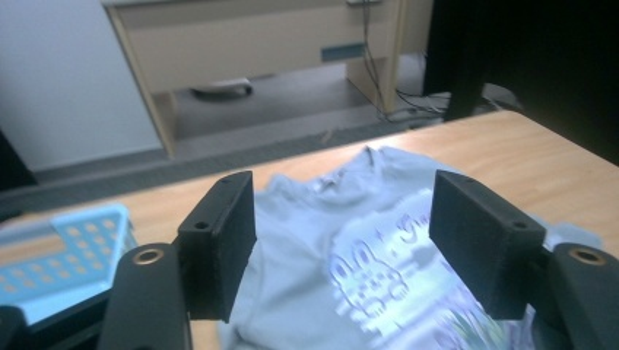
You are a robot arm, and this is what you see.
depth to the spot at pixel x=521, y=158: 45.4 centimeters
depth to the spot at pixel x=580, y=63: 73.8 centimeters
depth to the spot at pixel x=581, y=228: 35.3 centimeters
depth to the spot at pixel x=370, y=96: 168.1 centimeters
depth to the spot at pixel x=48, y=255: 29.3 centimeters
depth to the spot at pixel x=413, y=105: 159.1 centimeters
